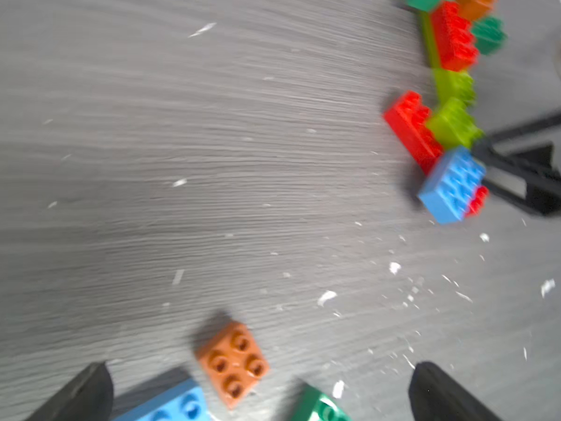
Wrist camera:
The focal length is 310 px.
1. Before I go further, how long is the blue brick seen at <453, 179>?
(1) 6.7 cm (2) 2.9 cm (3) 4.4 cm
1
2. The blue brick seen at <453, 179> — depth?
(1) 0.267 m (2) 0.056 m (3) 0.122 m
1
